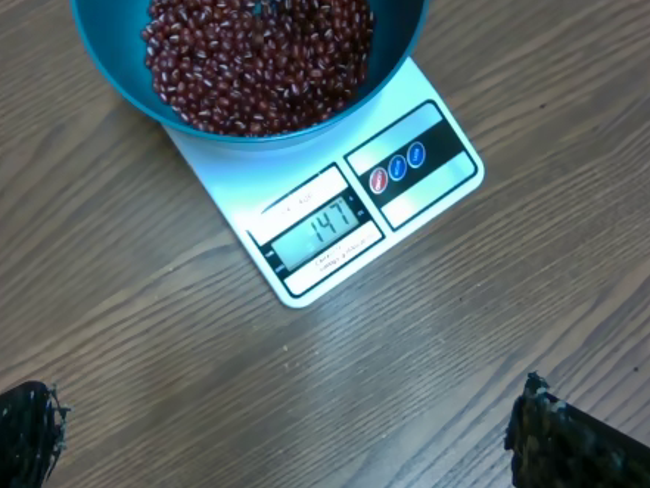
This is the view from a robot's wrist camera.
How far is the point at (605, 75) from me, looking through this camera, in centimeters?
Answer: 33.8 centimeters.
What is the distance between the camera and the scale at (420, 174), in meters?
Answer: 0.300 meters.
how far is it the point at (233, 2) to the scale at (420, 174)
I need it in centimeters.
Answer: 14.9 centimeters.
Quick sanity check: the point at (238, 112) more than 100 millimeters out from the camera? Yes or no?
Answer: Yes.
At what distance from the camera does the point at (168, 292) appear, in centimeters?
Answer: 29.4 centimeters.
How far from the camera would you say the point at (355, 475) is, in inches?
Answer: 11.5 inches.
